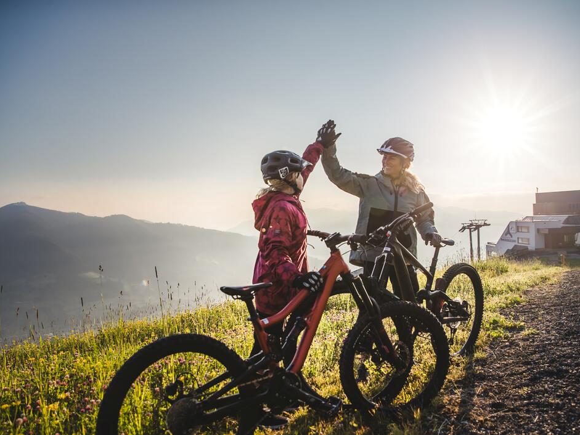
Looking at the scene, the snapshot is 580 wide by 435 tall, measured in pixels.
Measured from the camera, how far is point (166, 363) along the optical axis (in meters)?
2.20

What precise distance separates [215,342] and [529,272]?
47.6ft

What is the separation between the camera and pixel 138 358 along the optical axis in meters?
2.04

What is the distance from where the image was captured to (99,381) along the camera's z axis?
12.4 ft

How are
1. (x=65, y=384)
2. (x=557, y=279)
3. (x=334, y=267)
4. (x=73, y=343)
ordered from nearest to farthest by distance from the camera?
1. (x=334, y=267)
2. (x=65, y=384)
3. (x=73, y=343)
4. (x=557, y=279)

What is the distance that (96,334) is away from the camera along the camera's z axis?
23.7ft

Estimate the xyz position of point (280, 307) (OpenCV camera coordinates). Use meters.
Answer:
(-0.08, 0.78, 2.87)

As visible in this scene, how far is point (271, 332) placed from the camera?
2.77 m

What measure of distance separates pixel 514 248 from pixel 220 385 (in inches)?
2295

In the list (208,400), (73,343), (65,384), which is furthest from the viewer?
(73,343)

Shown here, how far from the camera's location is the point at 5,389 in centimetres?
375

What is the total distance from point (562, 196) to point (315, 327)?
84779 millimetres

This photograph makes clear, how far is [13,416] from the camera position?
11.3 ft

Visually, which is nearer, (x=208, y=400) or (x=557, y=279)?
(x=208, y=400)

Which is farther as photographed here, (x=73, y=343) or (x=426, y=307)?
(x=73, y=343)

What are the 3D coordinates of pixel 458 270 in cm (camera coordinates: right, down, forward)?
(225, 71, 437)

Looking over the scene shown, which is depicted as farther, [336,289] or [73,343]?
[73,343]

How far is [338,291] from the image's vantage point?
296 cm

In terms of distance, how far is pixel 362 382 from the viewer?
336cm

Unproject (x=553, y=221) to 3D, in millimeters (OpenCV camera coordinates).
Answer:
(36586, 584, 45321)

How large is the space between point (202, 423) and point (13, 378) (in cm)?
363

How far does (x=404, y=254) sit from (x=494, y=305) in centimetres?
441

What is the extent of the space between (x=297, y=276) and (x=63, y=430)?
2542 mm
